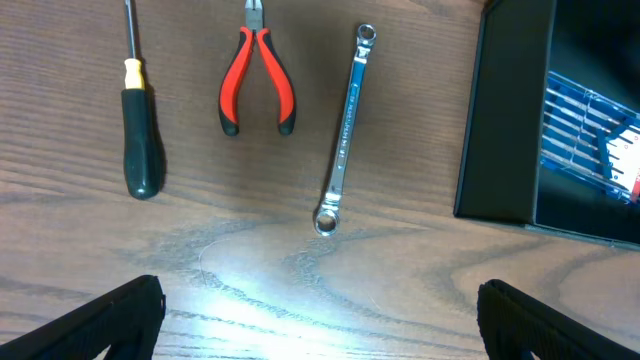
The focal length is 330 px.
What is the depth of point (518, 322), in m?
0.077
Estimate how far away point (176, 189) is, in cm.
23.6
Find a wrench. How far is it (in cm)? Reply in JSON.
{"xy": [327, 213], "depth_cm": 24.3}
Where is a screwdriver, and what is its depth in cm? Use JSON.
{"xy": [143, 158], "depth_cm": 21.6}
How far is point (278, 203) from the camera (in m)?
0.245
